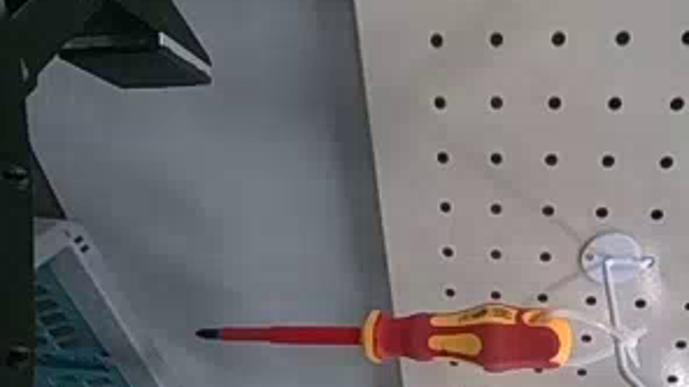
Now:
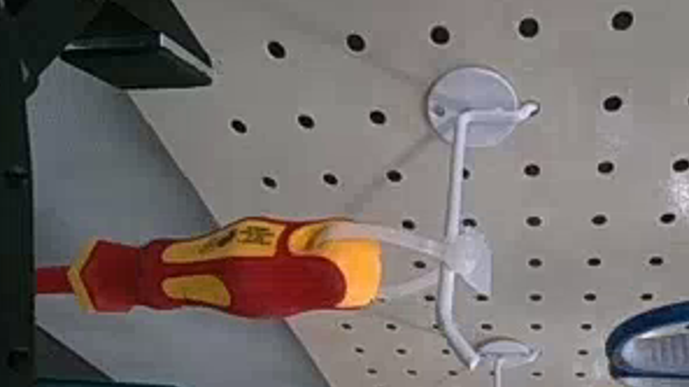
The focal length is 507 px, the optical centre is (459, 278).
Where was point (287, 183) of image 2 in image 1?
[463, 294]
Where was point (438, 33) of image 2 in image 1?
[601, 211]
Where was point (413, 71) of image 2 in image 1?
[580, 231]
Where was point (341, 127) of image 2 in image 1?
[518, 261]
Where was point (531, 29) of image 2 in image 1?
[658, 215]
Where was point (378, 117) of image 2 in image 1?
[545, 257]
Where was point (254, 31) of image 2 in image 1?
[488, 197]
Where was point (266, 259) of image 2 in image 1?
[510, 327]
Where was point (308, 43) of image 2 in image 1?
[518, 208]
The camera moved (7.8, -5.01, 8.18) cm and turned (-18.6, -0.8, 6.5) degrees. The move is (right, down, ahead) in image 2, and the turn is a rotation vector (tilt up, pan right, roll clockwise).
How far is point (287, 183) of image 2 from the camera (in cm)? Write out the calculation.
Match in image 1: (463, 294)
Lens distortion: small
Without the rotation = (463, 294) rotated by (18.6, 0.8, -6.5) degrees = (463, 124)
Disparity in x = 463 - 287 = 176 px
Pixels from centre = 463 - 459 = 4 px
Depth = (focal length * move right - pixels from centre * move ahead) / disparity = (507 * 7.8 - 4 * 8.18) / 176 = (3954.6 - 32.72) / 176 = 3921.88 / 176 = 22.3 cm
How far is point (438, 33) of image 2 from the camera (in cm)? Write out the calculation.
Match in image 1: (601, 211)
Lens distortion: small
Without the rotation = (601, 211) rotated by (18.6, 0.8, -6.5) degrees = (605, 10)
Disparity in x = 605 - 438 = 167 px
Pixels from centre = 605 - 459 = 146 px
Depth = (focal length * move right - pixels from centre * move ahead) / disparity = (507 * 7.8 - 146 * 8.18) / 167 = (3954.6 - 1194.28) / 167 = 2760.32 / 167 = 16.5 cm
